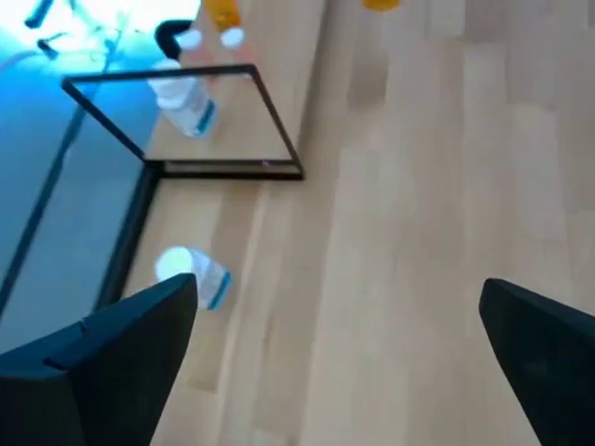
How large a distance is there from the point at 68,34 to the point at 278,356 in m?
2.488

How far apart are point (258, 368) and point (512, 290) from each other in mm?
353

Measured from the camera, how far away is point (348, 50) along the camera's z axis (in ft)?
1.802

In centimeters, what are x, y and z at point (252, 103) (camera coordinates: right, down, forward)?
(-5.5, -14.6, 49.4)

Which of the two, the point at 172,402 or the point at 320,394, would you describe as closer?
the point at 320,394

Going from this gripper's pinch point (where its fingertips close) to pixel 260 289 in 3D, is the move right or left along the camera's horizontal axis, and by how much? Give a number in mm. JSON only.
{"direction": "left", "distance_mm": 52}

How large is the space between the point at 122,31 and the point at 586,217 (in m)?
2.317

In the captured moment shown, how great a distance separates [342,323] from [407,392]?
0.283 ft

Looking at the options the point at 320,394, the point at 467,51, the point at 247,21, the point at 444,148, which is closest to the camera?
the point at 320,394

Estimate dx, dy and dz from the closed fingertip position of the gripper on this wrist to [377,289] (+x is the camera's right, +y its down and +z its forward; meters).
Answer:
(0.070, 0.048, 0.298)

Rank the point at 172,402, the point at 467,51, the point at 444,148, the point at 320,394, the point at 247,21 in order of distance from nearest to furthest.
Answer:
the point at 320,394 < the point at 172,402 < the point at 444,148 < the point at 467,51 < the point at 247,21

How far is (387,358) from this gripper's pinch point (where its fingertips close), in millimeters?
300

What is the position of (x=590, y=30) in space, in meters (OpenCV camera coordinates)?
(0.346, -0.228, 0.465)

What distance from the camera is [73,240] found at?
1.606 metres

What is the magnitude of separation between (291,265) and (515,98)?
0.319 meters

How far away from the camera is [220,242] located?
47.9cm

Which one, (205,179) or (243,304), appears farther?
(205,179)

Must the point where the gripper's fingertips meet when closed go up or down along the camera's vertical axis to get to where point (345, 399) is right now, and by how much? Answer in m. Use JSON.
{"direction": "down", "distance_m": 0.146}

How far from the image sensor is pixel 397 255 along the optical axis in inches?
16.39

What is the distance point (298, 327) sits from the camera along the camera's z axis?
0.413 m

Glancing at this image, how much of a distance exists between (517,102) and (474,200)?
135 mm

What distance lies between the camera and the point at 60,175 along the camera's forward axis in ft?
5.840

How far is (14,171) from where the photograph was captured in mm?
1870

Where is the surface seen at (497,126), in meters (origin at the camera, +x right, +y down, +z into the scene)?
(0.225, -0.108, 0.445)

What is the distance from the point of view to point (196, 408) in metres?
0.406

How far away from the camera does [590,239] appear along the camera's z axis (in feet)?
1.224

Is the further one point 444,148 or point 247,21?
point 247,21
